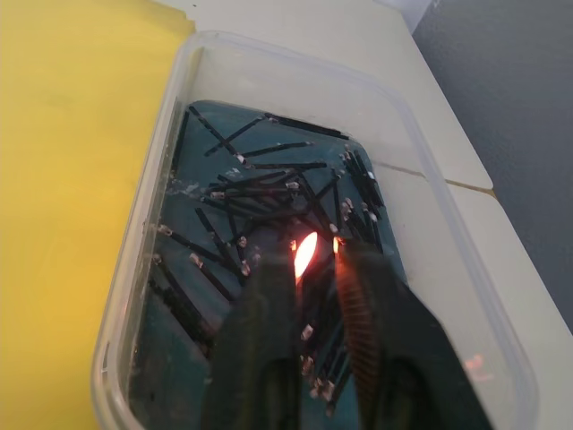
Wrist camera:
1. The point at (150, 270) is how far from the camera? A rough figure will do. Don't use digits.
One hundred thirty-five millimetres
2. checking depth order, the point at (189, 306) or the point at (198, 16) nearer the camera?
The point at (189, 306)
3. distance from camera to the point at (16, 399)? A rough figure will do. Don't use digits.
One hundred six millimetres
